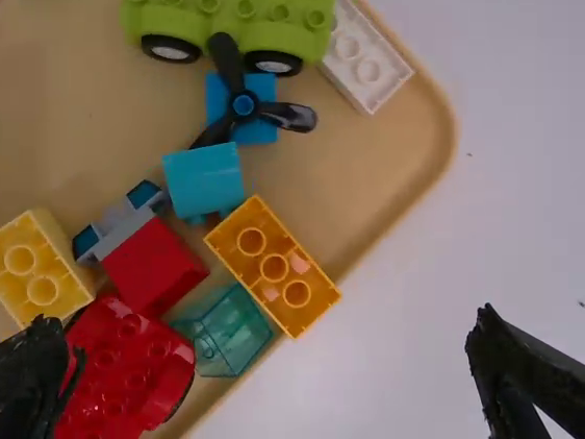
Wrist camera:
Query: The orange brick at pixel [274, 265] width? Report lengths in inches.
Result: 1.3 in wide.
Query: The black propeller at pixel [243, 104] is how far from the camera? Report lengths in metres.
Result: I'd estimate 0.179 m.
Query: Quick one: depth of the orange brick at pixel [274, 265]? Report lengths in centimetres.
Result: Maybe 18.9 cm.
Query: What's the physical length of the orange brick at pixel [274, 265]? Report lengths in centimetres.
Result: It's 6.4 cm long.
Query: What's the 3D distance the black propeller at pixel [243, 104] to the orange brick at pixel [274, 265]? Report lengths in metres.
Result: approx 0.074 m
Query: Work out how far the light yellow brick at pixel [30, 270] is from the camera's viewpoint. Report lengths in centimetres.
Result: 17.4 cm or so.
